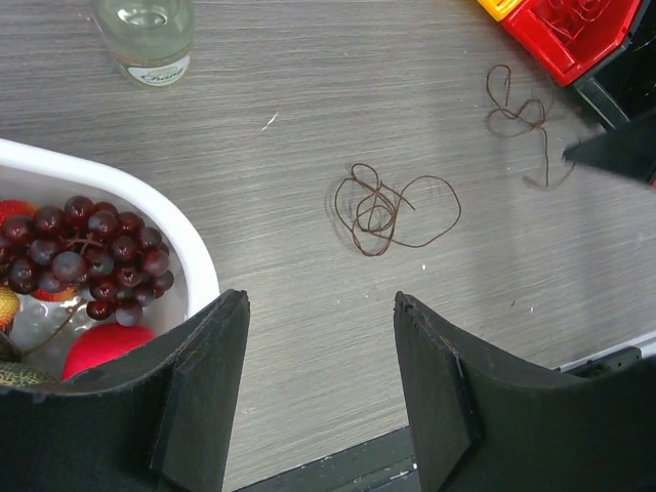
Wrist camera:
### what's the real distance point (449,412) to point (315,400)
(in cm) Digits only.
39.0

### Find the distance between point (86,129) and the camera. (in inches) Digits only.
13.8

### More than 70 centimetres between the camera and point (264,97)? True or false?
False.

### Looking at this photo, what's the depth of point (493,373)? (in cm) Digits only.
7.2

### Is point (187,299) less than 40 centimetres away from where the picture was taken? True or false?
True.

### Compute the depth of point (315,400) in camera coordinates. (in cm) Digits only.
44.5

